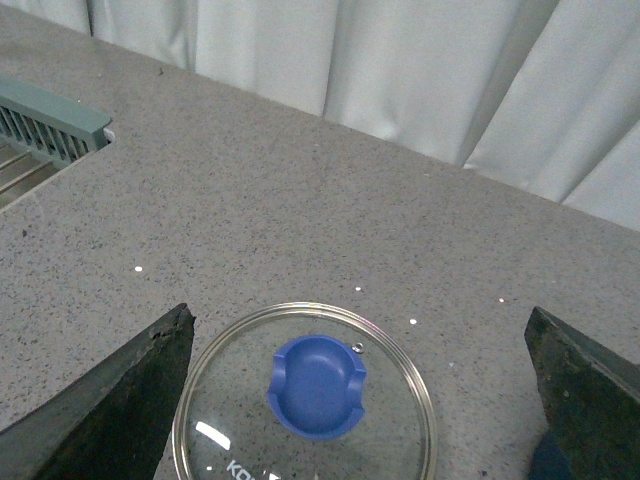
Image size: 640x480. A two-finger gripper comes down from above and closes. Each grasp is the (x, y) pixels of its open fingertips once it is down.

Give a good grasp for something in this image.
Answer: [[249, 380], [371, 425]]

